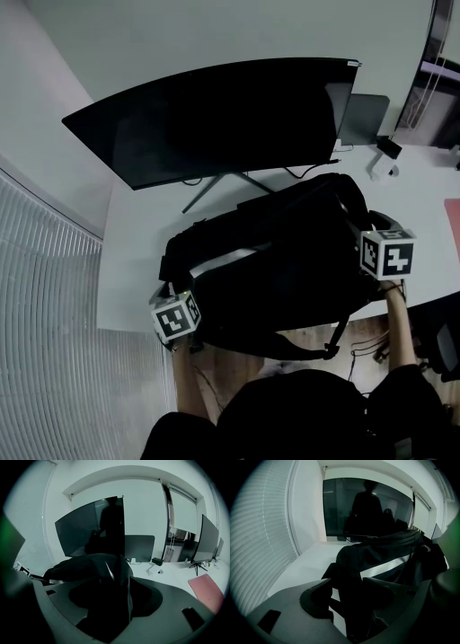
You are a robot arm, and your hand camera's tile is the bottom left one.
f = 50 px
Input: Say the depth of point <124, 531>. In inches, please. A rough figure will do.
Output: around 10 inches
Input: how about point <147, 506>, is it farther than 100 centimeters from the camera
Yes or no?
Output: no
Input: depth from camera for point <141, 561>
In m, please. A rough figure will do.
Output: around 0.46 meters
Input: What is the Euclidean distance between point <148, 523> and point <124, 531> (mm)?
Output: around 440 millimeters
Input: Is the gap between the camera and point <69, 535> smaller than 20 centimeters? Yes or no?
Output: no
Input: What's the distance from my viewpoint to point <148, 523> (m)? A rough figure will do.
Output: around 0.49 meters
